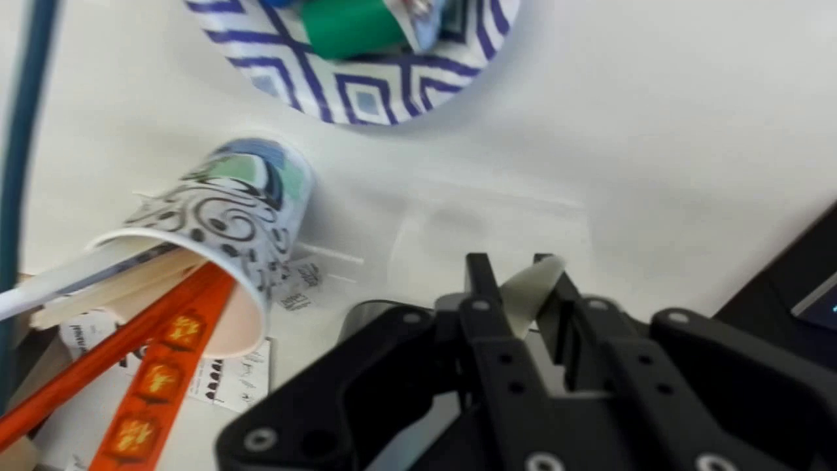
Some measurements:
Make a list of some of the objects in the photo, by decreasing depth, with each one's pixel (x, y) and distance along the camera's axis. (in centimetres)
- white printed paper: [204, 385], 48.8 cm
- white printed paper: [245, 382], 47.0 cm
- white printed paper: [305, 275], 37.0 cm
- black electronic device: [790, 304], 28.0 cm
- white plastic utensil: [138, 277], 23.5 cm
- patterned paper cup: [242, 209], 23.0 cm
- blue patterned paper plate: [269, 45], 22.8 cm
- white plastic utensil: [98, 263], 21.2 cm
- orange patterned strip: [19, 420], 19.5 cm

